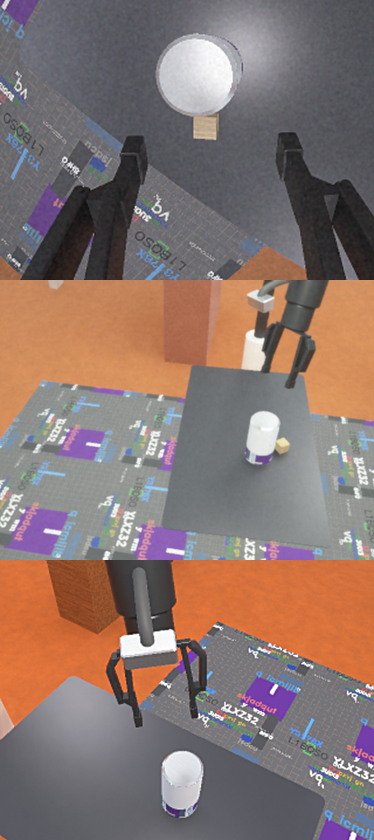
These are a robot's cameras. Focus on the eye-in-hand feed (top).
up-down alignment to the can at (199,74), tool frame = up by 0.3 inches
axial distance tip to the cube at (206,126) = 6.6 inches
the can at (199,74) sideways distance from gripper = left by 0.3 inches
